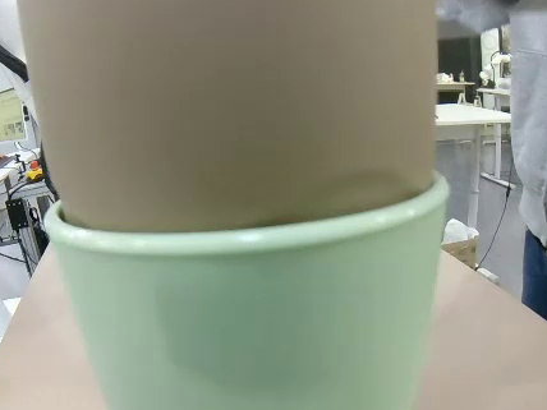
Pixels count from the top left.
Who is nearer to the camera, the point at (x=9, y=345) or the point at (x=19, y=166)?
1. the point at (x=9, y=345)
2. the point at (x=19, y=166)
Answer: 1. the point at (x=9, y=345)
Is the camera more than 4 centimetres away from the point at (x=247, y=395)?
1. Yes
2. No
Answer: 1. Yes
Find the depth of the point at (x=26, y=175).
1. 105.4 centimetres
2. 221.0 centimetres
3. 463.4 centimetres
Answer: 2. 221.0 centimetres
